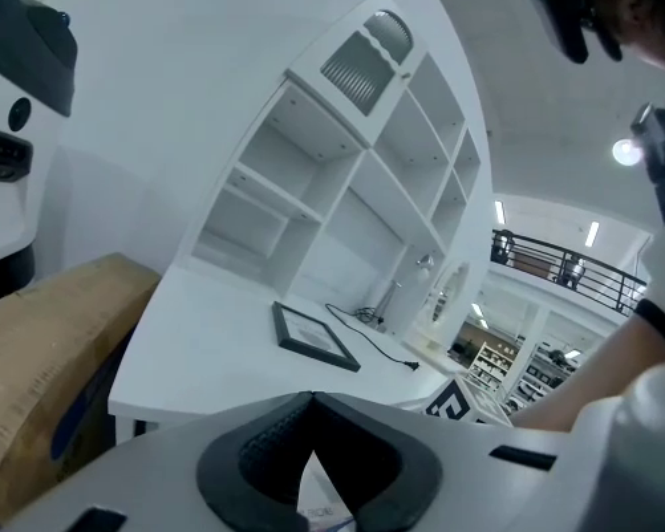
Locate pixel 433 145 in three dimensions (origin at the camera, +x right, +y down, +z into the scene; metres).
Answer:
(0.423, -0.508, 0.754)

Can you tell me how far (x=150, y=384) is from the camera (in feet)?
0.310

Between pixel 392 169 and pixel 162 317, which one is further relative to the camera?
pixel 392 169

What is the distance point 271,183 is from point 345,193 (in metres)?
0.455

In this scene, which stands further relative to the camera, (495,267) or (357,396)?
(495,267)

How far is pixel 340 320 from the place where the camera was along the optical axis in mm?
727

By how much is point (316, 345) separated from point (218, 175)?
390 millimetres

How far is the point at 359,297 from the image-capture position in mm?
1031

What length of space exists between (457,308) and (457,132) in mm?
1665

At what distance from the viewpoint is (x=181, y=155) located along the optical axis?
47.0cm

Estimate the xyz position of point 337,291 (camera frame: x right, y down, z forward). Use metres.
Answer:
(0.026, 0.117, 0.930)

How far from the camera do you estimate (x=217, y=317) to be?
25.1cm

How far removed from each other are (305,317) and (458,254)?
1546mm

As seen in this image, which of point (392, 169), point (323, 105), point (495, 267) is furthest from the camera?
point (495, 267)

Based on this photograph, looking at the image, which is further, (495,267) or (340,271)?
(495,267)

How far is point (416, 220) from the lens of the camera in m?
0.810

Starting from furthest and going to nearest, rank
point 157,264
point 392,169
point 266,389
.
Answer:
point 392,169
point 157,264
point 266,389

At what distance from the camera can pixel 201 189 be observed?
525mm

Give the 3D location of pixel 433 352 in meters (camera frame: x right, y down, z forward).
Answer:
(0.814, 0.662, 1.430)

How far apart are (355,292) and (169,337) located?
897mm

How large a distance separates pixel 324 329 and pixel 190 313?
0.998 ft

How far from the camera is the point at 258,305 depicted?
1.265 ft

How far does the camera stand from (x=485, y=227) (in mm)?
1827
